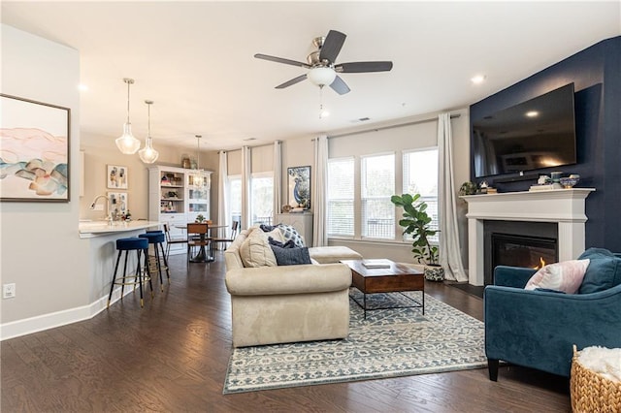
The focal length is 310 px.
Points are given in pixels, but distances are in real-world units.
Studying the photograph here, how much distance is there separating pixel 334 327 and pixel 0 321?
2.98 meters

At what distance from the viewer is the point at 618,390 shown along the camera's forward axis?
152 cm

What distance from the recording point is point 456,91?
441cm

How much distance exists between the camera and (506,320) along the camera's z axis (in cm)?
206

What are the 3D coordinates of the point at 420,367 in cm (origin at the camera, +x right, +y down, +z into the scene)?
(80, 118, 228)

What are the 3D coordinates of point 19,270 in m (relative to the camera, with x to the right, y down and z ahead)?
(-2.71, 0.59, 2.91)

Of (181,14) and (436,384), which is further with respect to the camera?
(181,14)

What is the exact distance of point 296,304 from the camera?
8.59 ft

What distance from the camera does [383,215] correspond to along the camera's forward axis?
609cm

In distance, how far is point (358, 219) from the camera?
20.8ft

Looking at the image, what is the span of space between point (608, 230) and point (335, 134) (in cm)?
463

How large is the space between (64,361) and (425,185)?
5301 mm

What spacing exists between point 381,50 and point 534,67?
1.92 metres

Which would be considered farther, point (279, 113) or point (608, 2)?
point (279, 113)

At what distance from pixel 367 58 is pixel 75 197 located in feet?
11.3

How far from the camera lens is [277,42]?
3053 mm

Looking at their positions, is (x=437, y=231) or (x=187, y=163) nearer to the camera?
(x=437, y=231)

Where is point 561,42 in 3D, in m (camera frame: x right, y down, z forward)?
(2.48, -1.63, 3.09)

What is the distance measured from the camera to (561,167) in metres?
3.57

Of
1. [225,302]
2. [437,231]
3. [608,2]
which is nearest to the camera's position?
[608,2]

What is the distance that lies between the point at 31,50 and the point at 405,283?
14.2 feet

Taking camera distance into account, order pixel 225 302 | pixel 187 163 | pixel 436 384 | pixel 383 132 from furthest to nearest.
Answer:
1. pixel 187 163
2. pixel 383 132
3. pixel 225 302
4. pixel 436 384

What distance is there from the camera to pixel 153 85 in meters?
4.15
